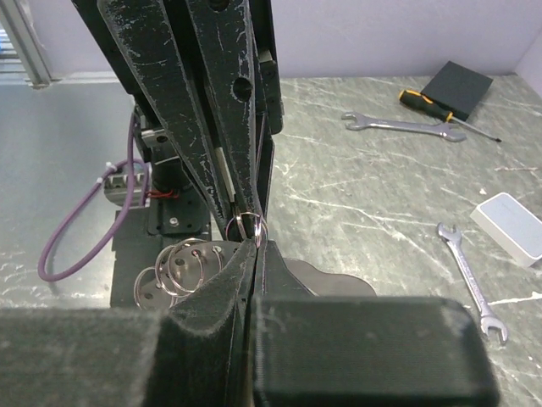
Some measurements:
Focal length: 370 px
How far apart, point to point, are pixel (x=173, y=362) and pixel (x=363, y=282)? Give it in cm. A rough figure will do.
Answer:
46 centimetres
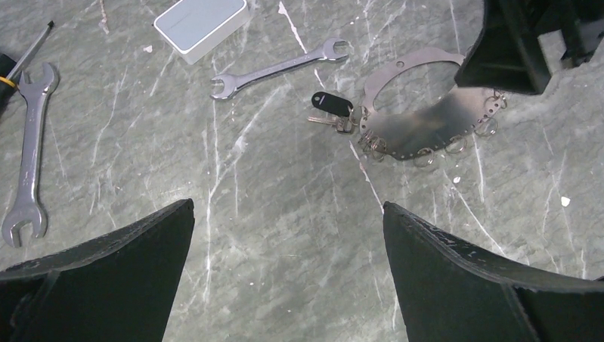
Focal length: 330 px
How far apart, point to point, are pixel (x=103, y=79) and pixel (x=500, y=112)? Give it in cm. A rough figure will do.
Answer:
47 centimetres
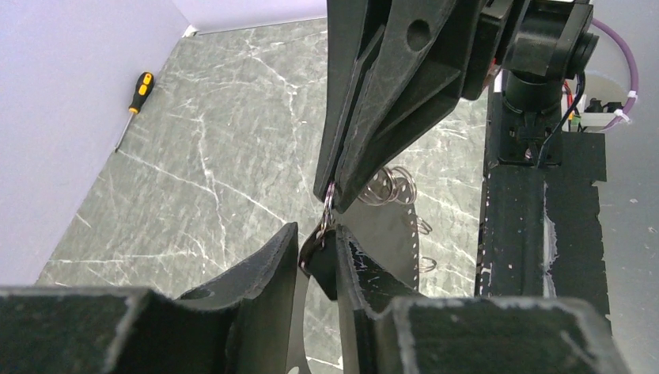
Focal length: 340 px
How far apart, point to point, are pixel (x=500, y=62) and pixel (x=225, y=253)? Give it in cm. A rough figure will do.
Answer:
44 centimetres
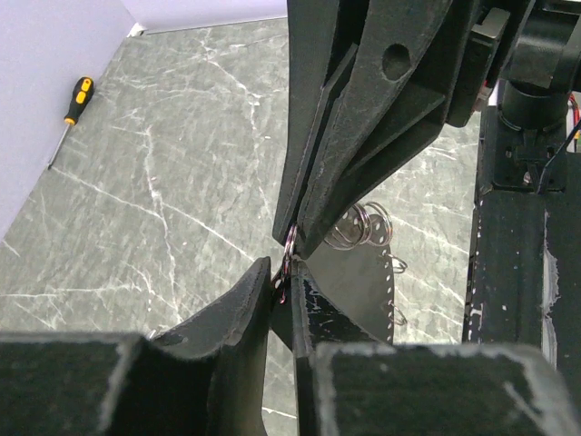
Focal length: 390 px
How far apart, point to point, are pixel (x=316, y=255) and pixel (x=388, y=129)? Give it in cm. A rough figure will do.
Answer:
6 centimetres
